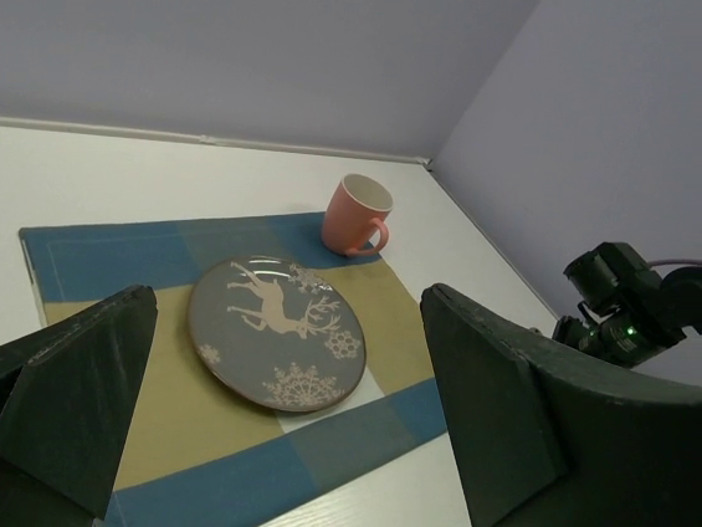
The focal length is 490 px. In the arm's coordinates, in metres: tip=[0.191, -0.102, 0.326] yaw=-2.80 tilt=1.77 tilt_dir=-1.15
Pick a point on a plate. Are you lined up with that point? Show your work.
Plate: pixel (280, 331)
Where the gripper would land if lowered vertically: below the picture
Error right in the picture ≈ 0.096 m
Error up in the picture ≈ 0.261 m
Picture right, in the arm's axes = (cos(yaw), sin(yaw)) = (cos(-2.80), sin(-2.80)) = (-0.942, -0.335)
Picture up, in the arm's axes = (-sin(yaw), cos(yaw)) = (0.335, -0.942)
Move = error right * picture right + error up * picture up = 0.096 * (-0.942, -0.335) + 0.261 * (0.335, -0.942) = (-0.003, -0.278) m
New position = tip + move = (0.191, -0.102) + (-0.003, -0.278) = (0.188, -0.380) m
Distance to move = sqrt((-0.003)^2 + (-0.278)^2) = 0.278 m
Lined up (within 0.02 m)? 0.278 >= 0.02, so no
